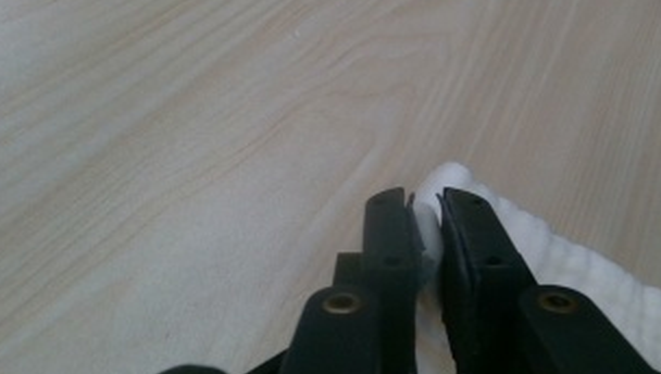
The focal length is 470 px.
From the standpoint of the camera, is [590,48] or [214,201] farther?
[590,48]

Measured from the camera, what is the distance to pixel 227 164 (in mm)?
148

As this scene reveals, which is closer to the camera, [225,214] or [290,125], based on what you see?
[225,214]

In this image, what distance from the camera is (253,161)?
150 mm

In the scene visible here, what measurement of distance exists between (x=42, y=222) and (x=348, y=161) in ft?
0.285

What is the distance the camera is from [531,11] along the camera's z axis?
22.6 centimetres

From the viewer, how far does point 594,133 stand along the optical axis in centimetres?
19.2

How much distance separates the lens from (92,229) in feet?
0.427

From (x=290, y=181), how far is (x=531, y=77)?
0.402 ft

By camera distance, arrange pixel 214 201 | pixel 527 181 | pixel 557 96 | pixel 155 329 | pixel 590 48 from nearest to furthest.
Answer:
pixel 155 329 < pixel 214 201 < pixel 527 181 < pixel 557 96 < pixel 590 48

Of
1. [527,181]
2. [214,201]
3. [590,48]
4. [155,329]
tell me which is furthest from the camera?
[590,48]

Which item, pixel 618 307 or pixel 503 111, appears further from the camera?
pixel 503 111

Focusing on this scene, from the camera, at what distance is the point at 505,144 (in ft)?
0.582

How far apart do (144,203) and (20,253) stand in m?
0.030

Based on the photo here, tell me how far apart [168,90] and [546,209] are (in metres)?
0.137

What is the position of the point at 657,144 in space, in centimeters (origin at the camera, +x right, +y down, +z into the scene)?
(14.7, -1.9, 19.8)

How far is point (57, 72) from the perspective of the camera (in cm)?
15.2

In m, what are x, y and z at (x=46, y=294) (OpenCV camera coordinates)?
(-0.068, 0.026, 0.120)

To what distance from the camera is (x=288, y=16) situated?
186mm

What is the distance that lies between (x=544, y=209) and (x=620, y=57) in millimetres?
116

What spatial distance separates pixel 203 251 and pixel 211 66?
0.067 m

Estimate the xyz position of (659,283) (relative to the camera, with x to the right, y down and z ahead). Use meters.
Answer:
(0.121, 0.035, 0.160)

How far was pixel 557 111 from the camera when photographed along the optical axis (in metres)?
0.194
